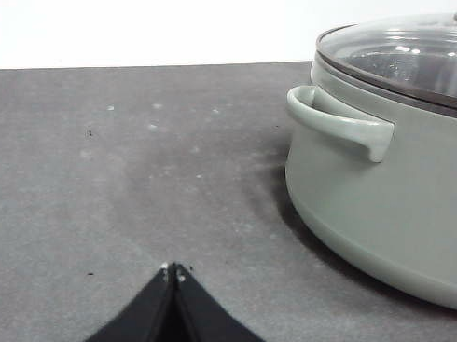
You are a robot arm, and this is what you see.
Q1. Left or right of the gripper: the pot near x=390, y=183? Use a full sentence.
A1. To reach the pot near x=390, y=183, the hand has to go right.

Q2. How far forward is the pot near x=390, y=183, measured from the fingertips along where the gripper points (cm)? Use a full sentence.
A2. Projected onto the approach axis, the distance from the fingertips to the pot near x=390, y=183 comes to 11.9 centimeters.

